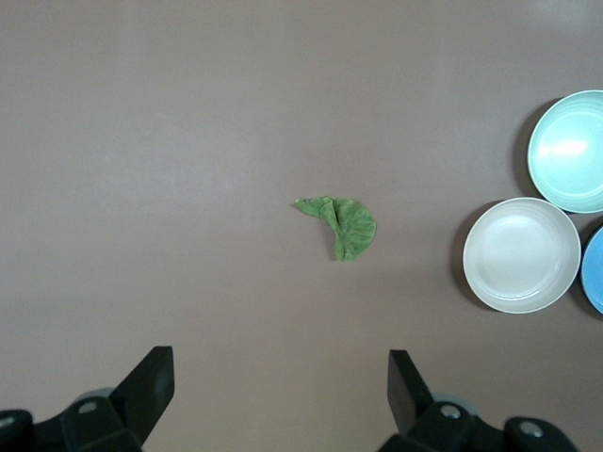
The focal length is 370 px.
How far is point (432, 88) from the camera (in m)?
0.610
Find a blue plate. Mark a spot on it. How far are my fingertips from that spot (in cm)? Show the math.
Where the fingertips would meet: pixel (281, 368), depth ≈ 16.4 cm
Blue plate: pixel (566, 141), depth ≈ 60.7 cm
Forward = object depth − fingertip depth = 60.7 − 16.4 = 44.3 cm
Right of the fingertips ≈ 45.0 cm
Down from the fingertips ≈ -21.1 cm
Distance = √(forward² + right² + down²) = √(44.3² + 45.0² + (-21.1)²) = 66.6 cm
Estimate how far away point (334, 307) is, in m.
0.649
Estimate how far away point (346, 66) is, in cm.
60.8
